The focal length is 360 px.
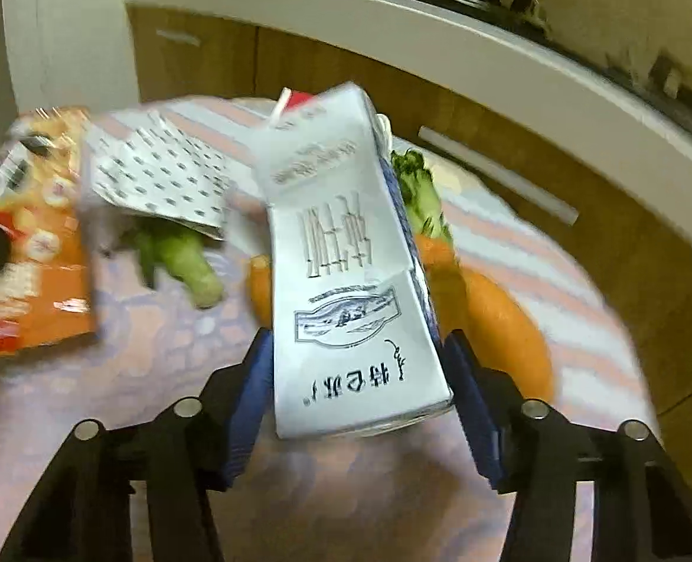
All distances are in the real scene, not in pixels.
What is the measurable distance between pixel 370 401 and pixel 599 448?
65 mm

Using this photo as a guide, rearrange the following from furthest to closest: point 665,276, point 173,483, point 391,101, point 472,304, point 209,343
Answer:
point 391,101
point 665,276
point 209,343
point 472,304
point 173,483

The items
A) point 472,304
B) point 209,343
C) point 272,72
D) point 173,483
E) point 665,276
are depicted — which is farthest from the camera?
point 272,72

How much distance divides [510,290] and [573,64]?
194mm

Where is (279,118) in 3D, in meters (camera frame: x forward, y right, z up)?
(0.139, -0.028, 0.067)

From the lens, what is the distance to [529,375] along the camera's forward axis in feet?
0.423

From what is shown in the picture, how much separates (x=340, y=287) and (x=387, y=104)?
22.1 cm

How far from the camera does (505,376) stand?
3.46 inches

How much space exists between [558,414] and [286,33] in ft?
1.229

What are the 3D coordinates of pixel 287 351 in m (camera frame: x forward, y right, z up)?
(0.119, -0.020, -0.024)

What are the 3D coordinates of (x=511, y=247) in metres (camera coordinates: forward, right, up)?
(0.204, 0.100, 0.019)

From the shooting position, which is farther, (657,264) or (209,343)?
(657,264)

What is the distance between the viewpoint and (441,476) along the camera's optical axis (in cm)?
12.7

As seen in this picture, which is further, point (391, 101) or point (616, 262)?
point (391, 101)

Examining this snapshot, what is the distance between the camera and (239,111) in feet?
0.854

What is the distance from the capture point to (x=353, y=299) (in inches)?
4.80

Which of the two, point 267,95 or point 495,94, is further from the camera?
point 267,95

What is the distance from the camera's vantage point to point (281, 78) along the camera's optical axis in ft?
1.122

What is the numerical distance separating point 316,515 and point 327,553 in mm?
16

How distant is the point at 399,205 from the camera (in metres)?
0.128

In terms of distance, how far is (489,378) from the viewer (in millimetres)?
89

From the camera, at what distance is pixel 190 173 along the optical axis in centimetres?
17.1

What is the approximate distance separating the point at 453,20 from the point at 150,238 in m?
0.240
